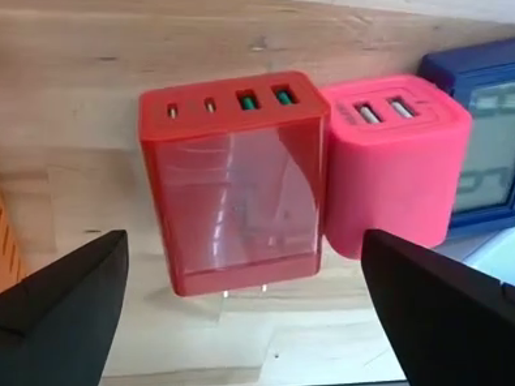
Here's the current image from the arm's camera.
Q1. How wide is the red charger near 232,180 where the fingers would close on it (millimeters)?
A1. 43 millimeters

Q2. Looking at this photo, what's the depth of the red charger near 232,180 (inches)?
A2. 4.0 inches

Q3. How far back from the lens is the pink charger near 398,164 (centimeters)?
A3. 9.8 centimeters

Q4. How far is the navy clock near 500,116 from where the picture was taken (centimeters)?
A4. 11.6 centimeters

